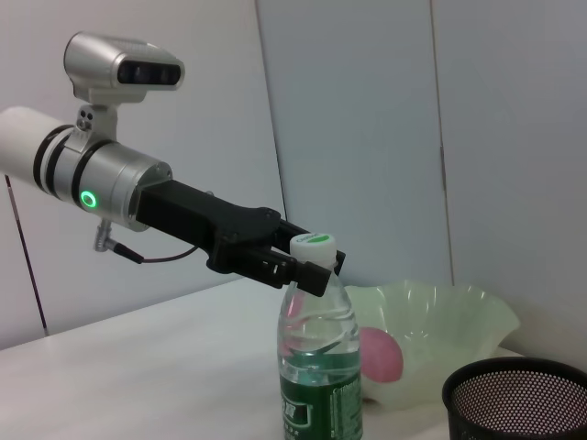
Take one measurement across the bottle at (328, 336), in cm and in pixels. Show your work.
Real span ≈ 6.2 cm
Endpoints: (277, 338), (359, 335)
Span in pixels = √((359 - 277)² + (338 - 335)²) = 82 px
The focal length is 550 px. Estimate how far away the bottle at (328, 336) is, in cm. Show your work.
Distance = focal length · real span / span in pixels = 550 · 6.2 / 82 = 41.6 cm
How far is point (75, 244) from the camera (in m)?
0.796
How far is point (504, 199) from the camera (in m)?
0.542
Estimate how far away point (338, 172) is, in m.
0.780
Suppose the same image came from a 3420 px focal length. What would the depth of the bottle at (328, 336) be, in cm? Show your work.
Distance = focal length · real span / span in pixels = 3420 · 6.2 / 82 = 258.6 cm
